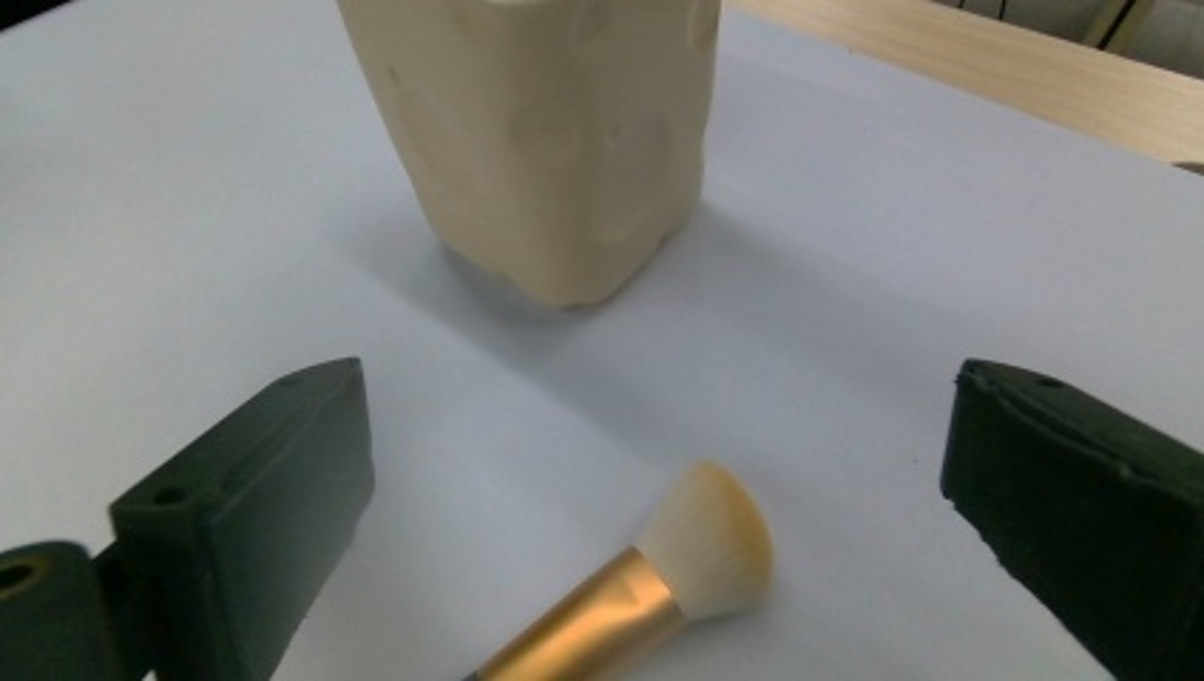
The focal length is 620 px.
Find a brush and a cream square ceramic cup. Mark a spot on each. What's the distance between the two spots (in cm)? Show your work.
Brush: pixel (688, 574), depth ≈ 14.0 cm
Cream square ceramic cup: pixel (540, 95), depth ≈ 13.4 cm
Difference across the image ≈ 11.2 cm
Depth difference = 14.0 - 13.4 = 0.6 cm
Distance = sqrt(difference across the image^2 + depth difference^2) = sqrt(11.2^2 + 0.6^2) = 11.2 cm
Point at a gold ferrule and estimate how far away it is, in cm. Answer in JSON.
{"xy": [617, 617], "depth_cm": 13.9}
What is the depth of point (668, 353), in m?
0.194
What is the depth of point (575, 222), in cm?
16.8
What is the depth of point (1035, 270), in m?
0.201
